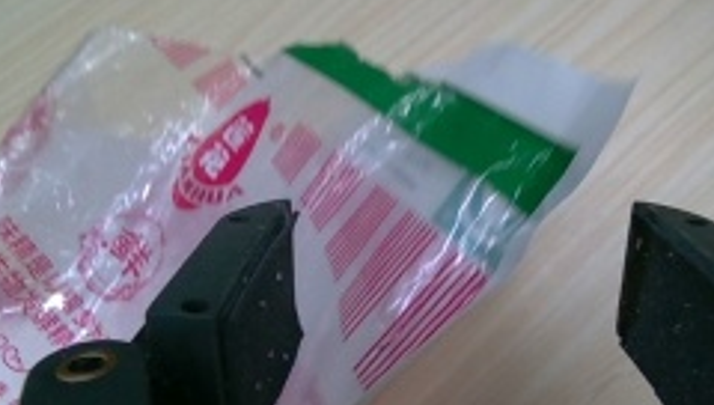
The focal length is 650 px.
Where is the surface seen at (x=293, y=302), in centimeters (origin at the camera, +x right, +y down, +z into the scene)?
(-1.0, 1.6, 10.5)

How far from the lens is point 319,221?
0.119m

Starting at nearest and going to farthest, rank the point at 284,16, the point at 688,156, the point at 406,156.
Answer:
1. the point at 406,156
2. the point at 688,156
3. the point at 284,16

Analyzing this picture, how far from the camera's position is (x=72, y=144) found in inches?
5.85

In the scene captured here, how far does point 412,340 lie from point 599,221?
88 millimetres

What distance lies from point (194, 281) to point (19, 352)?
80 millimetres

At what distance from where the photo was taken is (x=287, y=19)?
0.826 feet

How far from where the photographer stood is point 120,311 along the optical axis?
0.139 metres

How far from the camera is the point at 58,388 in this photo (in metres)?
0.068

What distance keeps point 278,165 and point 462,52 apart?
0.349 ft

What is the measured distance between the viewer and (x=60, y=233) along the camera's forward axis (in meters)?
0.144

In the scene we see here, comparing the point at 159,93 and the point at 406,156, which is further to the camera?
the point at 159,93

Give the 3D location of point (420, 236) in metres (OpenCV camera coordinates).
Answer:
(0.010, 0.006, 0.103)

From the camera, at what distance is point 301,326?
0.355ft

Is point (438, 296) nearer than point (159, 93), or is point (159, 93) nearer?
point (438, 296)

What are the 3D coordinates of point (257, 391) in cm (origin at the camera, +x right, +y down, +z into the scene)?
(-1.2, 2.4, 8.0)

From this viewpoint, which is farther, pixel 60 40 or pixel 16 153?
pixel 60 40

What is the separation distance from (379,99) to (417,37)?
0.111 m

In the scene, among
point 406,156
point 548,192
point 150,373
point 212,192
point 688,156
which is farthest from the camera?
point 688,156

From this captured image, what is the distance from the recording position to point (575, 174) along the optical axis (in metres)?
0.091

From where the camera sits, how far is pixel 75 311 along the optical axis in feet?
0.461

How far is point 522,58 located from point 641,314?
1.77 inches

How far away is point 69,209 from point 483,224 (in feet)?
0.309
